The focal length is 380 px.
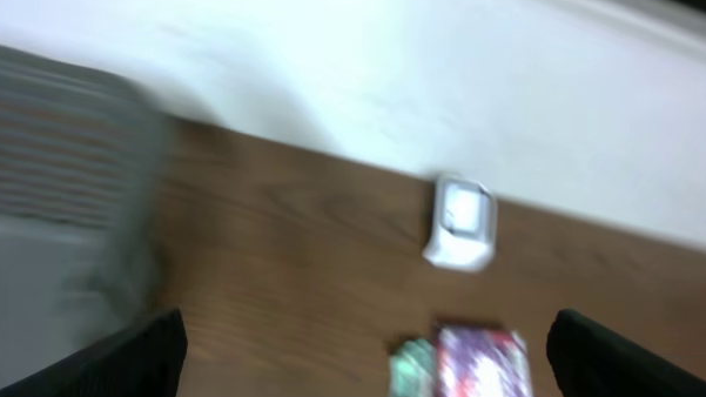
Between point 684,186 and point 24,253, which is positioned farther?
point 684,186

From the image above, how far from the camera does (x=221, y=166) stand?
0.621 metres

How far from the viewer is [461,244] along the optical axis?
0.576 metres

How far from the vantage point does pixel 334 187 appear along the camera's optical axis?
0.654 metres

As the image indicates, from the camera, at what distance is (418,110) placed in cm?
56.0

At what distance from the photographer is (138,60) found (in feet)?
1.787

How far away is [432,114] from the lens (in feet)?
1.847

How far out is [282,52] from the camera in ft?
1.657

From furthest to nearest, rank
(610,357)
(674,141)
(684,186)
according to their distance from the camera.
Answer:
1. (684,186)
2. (674,141)
3. (610,357)

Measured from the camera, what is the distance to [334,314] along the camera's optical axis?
0.540 m

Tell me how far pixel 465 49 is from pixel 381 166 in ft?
0.859

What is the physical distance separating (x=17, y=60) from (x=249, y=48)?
258mm

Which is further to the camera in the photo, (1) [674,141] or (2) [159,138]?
(1) [674,141]

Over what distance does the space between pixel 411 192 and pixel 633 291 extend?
0.459 m

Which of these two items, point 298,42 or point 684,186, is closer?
point 298,42

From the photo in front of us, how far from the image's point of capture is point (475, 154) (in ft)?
2.044

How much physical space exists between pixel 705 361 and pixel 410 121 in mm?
673

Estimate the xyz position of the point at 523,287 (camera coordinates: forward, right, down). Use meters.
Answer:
(0.640, 0.290, 0.151)

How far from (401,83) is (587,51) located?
9.15 inches

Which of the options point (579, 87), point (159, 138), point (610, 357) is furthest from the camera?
point (579, 87)

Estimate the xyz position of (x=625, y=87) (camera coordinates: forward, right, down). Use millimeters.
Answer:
(485, 359, -146)

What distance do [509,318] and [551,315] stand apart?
84 mm

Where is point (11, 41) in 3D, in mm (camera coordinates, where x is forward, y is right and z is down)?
(541, -476, -219)
